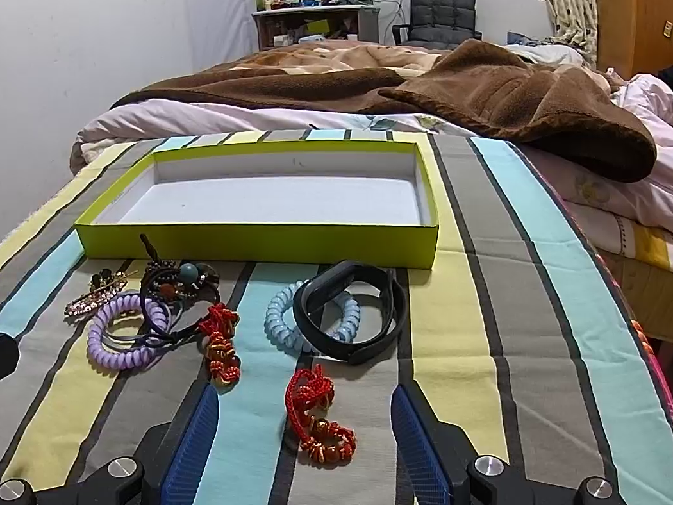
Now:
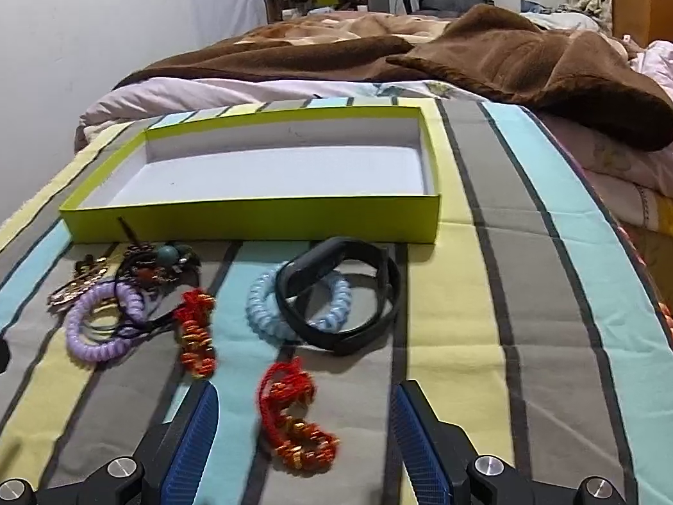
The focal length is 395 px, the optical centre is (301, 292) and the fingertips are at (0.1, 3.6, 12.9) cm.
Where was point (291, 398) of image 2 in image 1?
[314, 400]
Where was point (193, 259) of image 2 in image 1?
[212, 277]
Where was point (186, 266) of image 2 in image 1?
[205, 283]
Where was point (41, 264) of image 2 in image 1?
[53, 275]
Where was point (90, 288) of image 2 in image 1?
[109, 300]
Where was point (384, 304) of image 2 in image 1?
[389, 321]
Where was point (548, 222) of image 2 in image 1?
[531, 250]
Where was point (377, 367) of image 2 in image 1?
[385, 375]
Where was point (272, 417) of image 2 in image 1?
[298, 417]
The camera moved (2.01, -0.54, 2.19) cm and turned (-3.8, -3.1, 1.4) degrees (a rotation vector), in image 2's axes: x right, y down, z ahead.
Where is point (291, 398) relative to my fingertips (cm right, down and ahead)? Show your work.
Same point in image 1: (314, 400)
Lens distortion: small
With the camera's turn undone = (314, 400) rotated by (3.8, 3.1, -1.4) degrees = (337, 372)
Parallax in x = 337 - 291 = 46 px
Pixels from centre = 337 - 301 = 36 px
Depth = (focal length × move right - pixels from centre × move ahead) / parallax = (395 × 2.01 - 36 × 2.19) / 46 = (793.95 - 78.84) / 46 = 715.11 / 46 = 15.5 cm
Right of the camera = (x - centre x) × depth / focal length = (291 - 301) × 15.5 / 395 = -0.4 cm
Down from the camera = (y - centre y) × depth / focal length = (398 - 292) × 15.5 / 395 = 4.2 cm
From the fingertips = (right, down, depth) - fingertips = (-0.4, 4.2, 15.5) - (0.1, 3.6, 12.9) = (-0.5, 0.6, 2.6) cm
Between the fingers? no
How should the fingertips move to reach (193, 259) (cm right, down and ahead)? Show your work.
Same point in image 1: (212, 277)
Lens distortion: small
With the camera's turn undone = (212, 277) rotated by (3.8, 3.1, -1.4) degrees = (233, 253)
Parallax in x = 233 - 193 = 40 px
Pixels from centre = 233 - 301 = -68 px
Depth = (focal length × move right - pixels from centre × move ahead) / parallax = (395 × 2.01 - (-68) × 2.19) / 40 = (793.95 - (-148.92)) / 40 = 942.87 / 40 = 23.6 cm
Right of the camera ≈ -6.6 cm
Down from the camera ≈ -2.0 cm
From the fingertips = (right, down, depth) - fingertips = (-6.6, -2.0, 23.6) - (0.1, 3.6, 12.9) = (-6.7, -5.6, 10.7) cm
Between the fingers? no
